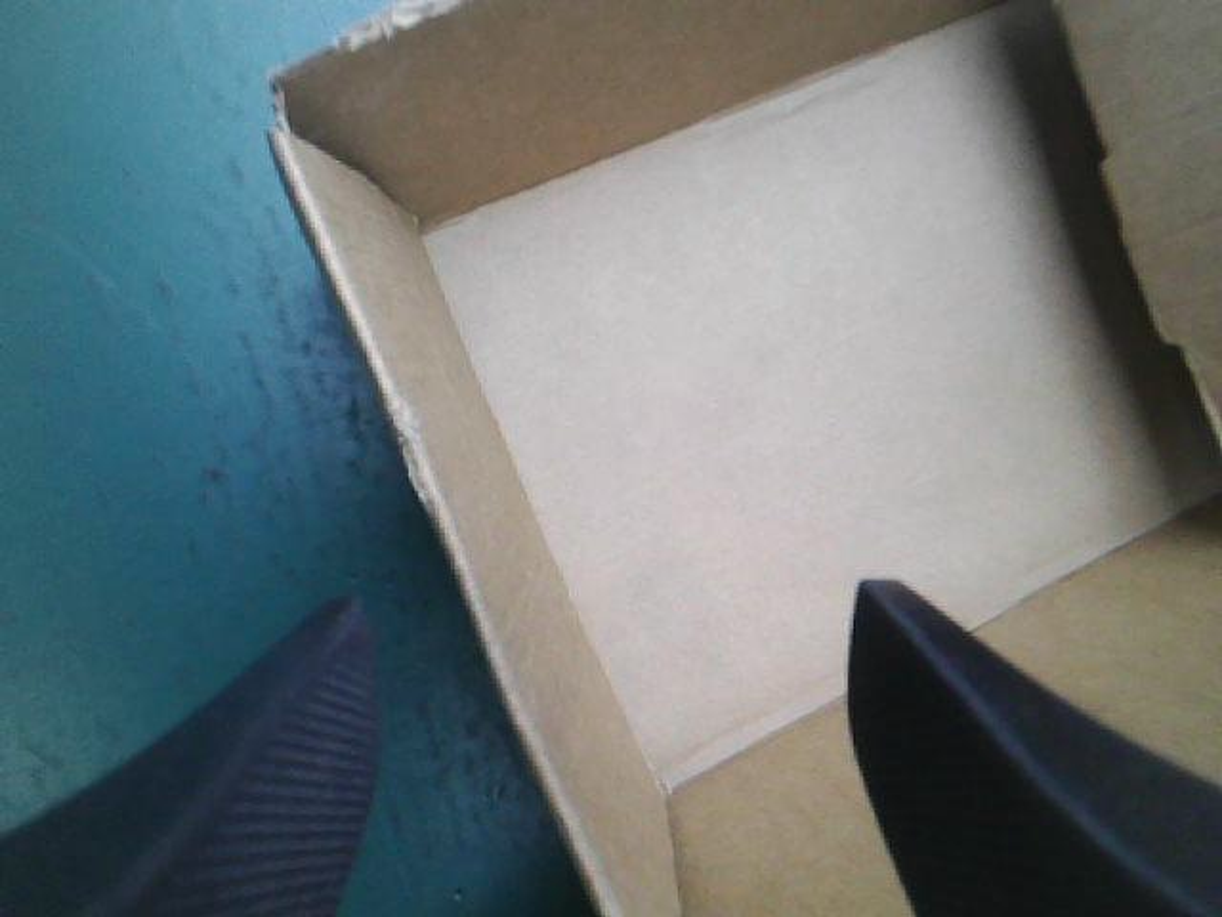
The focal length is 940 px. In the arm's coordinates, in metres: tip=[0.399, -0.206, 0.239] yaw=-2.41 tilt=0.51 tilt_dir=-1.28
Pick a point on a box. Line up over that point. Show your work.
Box: pixel (745, 306)
Where the gripper would land: (482, 570)
Offset right in the image ≈ 0.084 m
Offset up in the image ≈ 0.080 m
Image right, in the arm's axes = (cos(yaw), sin(yaw)) = (cos(-2.41), sin(-2.41)) = (-0.744, -0.668)
Image up, in the arm's axes = (-sin(yaw), cos(yaw)) = (0.668, -0.744)
Move = offset right × image right + offset up × image up = 0.084 × (-0.744, -0.668) + 0.080 × (0.668, -0.744) = (-0.009, -0.116) m
Goal = tip + move = (0.399, -0.206) + (-0.009, -0.116) = (0.390, -0.322) m
Length of the move = √((-0.009)² + (-0.116)²) = 0.116 m
Lined up to begin with (within 0.02 m)? 0.116 ≥ 0.02, so no
